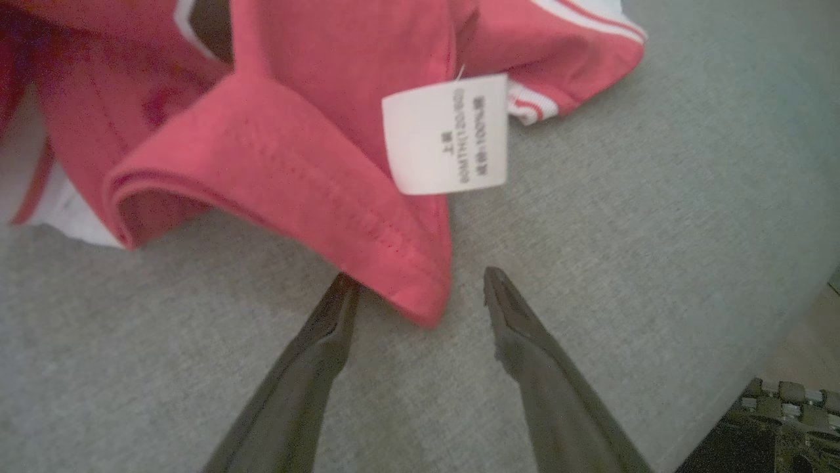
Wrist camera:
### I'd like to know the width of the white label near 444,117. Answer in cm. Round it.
3cm

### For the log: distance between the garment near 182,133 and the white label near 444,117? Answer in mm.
56mm

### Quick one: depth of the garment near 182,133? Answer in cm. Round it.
6cm

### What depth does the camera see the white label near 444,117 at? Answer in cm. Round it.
8cm

